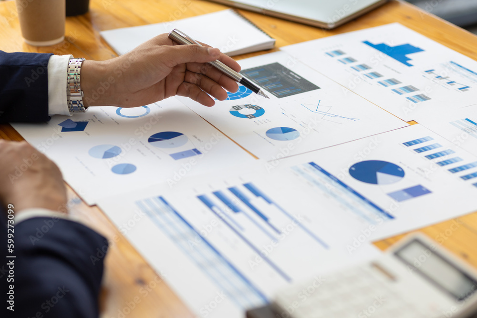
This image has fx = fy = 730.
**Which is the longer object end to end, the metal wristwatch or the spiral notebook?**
the spiral notebook

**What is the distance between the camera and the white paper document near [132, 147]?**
79.6 centimeters

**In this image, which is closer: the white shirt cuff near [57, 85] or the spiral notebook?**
the white shirt cuff

